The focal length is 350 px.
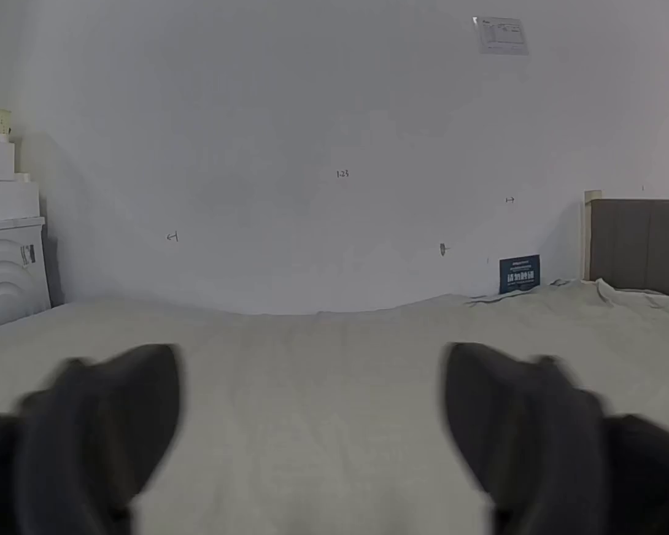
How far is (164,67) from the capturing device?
107.4 centimetres

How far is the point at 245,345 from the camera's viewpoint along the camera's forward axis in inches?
35.20

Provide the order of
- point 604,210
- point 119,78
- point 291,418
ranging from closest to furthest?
point 291,418 < point 604,210 < point 119,78

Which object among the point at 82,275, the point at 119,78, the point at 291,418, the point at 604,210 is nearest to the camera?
the point at 291,418

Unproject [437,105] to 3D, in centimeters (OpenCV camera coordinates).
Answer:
(37.4, -55.7, 110.2)

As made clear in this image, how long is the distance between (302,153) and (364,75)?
0.359 m

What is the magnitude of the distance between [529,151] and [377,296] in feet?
2.573

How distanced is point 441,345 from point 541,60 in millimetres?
1145

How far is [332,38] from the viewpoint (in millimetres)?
1051

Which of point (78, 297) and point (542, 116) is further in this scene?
point (78, 297)

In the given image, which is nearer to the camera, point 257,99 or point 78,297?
point 257,99

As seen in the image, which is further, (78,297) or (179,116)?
(78,297)

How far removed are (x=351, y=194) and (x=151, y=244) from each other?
2.574 feet

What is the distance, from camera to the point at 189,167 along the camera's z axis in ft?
3.799

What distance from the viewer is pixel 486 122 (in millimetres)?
1111

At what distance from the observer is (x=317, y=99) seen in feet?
3.617

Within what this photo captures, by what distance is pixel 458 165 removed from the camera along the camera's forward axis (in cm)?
114.6

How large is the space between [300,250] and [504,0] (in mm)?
1294

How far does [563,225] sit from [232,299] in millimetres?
1301

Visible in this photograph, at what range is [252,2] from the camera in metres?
1.017

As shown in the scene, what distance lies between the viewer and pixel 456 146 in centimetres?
113.2

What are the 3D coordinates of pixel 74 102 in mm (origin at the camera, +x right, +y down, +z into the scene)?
(-1137, -660, 1102)

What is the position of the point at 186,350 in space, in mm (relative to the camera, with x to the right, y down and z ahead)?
(-371, 228, 840)
